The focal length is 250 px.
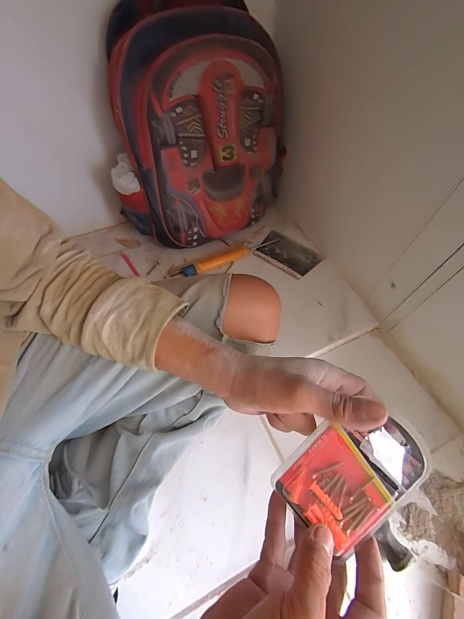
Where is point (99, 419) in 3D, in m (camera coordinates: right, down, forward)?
(-0.169, 0.140, 0.318)

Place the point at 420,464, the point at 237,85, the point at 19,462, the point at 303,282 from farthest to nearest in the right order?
the point at 303,282
the point at 237,85
the point at 19,462
the point at 420,464

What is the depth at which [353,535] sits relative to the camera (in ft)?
0.650

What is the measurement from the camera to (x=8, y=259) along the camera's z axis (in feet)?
0.731

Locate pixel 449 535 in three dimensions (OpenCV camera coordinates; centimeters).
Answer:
(28.8, 29.8, 32.9)

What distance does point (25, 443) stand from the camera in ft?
0.772

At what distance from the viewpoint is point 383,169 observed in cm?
52.0

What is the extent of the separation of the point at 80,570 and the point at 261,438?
0.251 metres

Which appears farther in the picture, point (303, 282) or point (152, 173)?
point (303, 282)

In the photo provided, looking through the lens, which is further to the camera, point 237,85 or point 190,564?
point 237,85

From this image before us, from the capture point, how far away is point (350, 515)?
0.663 feet

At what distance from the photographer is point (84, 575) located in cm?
23.3

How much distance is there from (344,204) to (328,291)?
0.262 metres

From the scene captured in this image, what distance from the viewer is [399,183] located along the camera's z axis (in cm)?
53.3

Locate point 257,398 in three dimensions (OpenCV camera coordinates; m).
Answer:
(0.021, 0.076, 0.212)

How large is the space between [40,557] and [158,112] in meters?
0.546

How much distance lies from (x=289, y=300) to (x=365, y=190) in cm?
32.4

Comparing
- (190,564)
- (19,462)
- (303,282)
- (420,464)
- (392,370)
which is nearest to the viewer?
(420,464)

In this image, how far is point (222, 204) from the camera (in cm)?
49.6

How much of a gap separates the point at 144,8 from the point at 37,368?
509mm

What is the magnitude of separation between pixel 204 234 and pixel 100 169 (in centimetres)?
25.6

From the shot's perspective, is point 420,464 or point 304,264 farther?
point 304,264

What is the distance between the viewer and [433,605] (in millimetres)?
295
